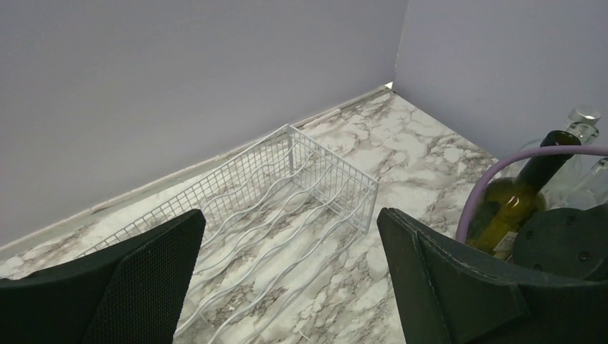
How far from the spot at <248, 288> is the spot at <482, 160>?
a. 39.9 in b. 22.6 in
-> b
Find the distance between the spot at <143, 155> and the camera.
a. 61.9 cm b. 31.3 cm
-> a
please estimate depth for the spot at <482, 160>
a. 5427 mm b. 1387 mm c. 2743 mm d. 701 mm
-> d
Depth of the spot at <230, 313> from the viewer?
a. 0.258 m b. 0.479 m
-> b
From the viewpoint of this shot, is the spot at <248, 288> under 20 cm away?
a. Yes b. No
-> b
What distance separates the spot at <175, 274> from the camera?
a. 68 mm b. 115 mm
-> b
